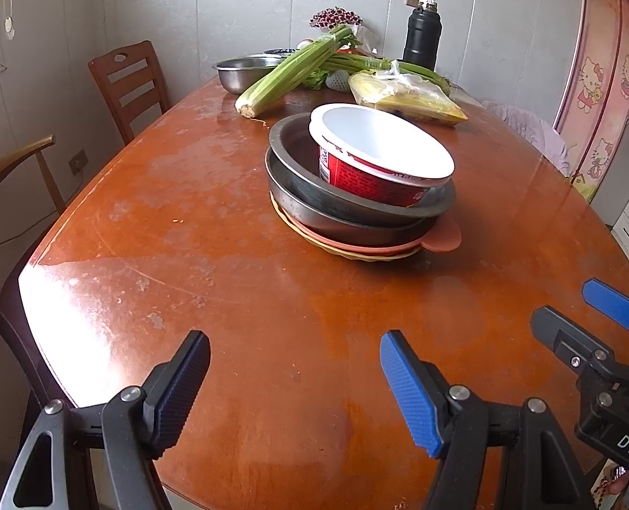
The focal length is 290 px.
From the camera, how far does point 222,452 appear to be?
0.118 meters

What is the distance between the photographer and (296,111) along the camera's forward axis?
1.478 ft

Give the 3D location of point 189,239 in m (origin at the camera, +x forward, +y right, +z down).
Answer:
(0.221, -0.101, -0.013)

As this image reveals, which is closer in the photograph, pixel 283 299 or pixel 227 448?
pixel 227 448

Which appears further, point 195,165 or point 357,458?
point 195,165

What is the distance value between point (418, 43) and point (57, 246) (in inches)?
36.36

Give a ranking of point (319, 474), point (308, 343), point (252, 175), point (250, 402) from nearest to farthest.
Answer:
point (319, 474), point (250, 402), point (308, 343), point (252, 175)

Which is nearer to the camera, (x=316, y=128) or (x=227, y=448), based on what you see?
(x=227, y=448)

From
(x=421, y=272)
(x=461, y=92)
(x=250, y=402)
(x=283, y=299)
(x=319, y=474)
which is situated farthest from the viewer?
(x=461, y=92)

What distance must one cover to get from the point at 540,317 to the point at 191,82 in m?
1.401

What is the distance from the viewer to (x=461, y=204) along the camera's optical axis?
0.291 metres

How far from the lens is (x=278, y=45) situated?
3.180ft

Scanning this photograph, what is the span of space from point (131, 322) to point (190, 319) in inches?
1.72

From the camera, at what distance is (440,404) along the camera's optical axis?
0.070 meters

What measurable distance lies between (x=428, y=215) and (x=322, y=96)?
466 mm

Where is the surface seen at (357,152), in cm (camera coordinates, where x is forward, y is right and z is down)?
(16.0, 2.5, -5.9)

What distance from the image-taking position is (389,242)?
7.20 inches

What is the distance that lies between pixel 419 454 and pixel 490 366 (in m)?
0.080

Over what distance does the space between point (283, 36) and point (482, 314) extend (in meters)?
1.231

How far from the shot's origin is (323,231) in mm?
186

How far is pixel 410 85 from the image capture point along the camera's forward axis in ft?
1.551

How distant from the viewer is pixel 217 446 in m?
0.120

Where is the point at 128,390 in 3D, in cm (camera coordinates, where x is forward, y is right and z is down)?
(6.8, -5.6, 4.1)
